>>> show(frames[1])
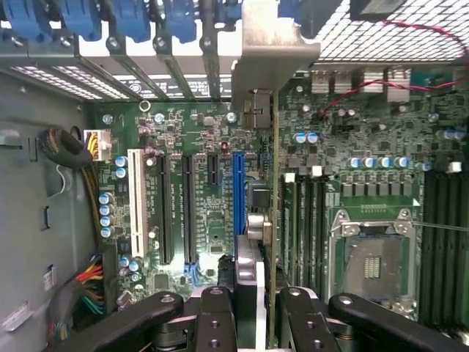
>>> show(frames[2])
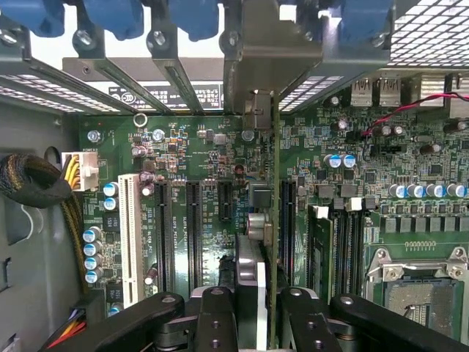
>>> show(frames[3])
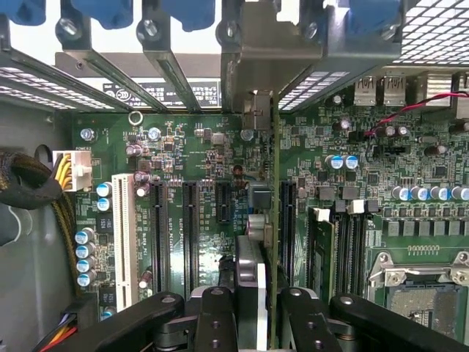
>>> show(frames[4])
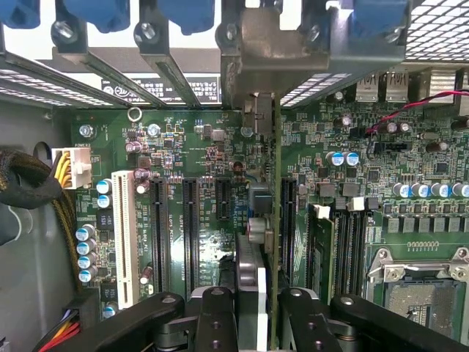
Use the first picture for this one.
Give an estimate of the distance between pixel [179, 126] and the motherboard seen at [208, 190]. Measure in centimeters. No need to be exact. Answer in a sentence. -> The estimated distance from the motherboard seen at [208, 190] to pixel [179, 126] is 6 centimeters.
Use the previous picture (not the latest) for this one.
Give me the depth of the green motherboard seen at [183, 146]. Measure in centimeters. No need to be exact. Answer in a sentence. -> Relative to the camera, the green motherboard seen at [183, 146] sits at a depth of 18 centimeters.
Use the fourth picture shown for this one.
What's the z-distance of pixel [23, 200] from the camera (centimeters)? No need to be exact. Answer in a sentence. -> Seen from the camera, pixel [23, 200] lies at a depth of 12 centimeters.
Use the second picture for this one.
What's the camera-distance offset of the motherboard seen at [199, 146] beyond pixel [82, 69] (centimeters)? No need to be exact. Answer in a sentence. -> The depth gap between pixel [82, 69] and the farther motherboard seen at [199, 146] is 10 centimeters.
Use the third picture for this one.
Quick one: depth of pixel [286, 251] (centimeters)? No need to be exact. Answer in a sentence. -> The z-distance from the camera to pixel [286, 251] is 18 centimeters.
